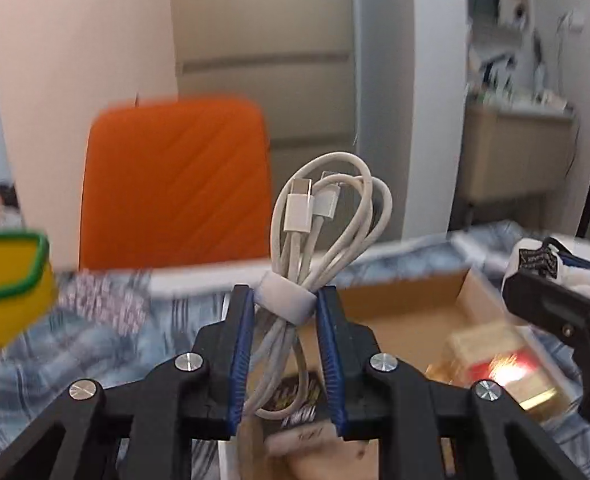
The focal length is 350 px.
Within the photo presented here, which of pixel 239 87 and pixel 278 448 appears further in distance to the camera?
pixel 239 87

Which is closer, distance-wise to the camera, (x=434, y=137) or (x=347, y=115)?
(x=347, y=115)

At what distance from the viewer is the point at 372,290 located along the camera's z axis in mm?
315

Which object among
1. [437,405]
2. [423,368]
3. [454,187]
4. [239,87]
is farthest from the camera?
[454,187]

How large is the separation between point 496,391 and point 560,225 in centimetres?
221.4

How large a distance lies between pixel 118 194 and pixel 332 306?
0.569 m

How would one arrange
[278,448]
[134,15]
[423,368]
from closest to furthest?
[278,448]
[423,368]
[134,15]

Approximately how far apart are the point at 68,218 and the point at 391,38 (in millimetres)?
1625

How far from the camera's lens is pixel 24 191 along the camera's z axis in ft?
4.262

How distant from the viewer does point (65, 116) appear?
1204 mm

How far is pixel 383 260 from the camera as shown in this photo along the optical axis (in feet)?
1.388

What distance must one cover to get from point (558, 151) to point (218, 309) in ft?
5.958

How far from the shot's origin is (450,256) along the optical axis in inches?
16.75

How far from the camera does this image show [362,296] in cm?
31.6

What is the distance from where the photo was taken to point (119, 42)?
1.122 meters

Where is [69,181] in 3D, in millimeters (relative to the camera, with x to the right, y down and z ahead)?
(-1025, -245, 1346)

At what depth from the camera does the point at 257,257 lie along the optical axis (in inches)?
21.88

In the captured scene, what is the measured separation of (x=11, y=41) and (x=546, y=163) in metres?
2.565

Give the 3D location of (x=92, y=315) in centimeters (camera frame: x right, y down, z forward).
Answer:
(-18.7, 7.5, 28.3)

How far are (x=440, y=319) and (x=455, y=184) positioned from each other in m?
1.289

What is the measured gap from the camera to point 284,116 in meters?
0.952

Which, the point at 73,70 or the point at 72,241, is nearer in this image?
the point at 73,70

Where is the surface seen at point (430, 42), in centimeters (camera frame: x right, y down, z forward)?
(47.7, -66.5, 100.1)
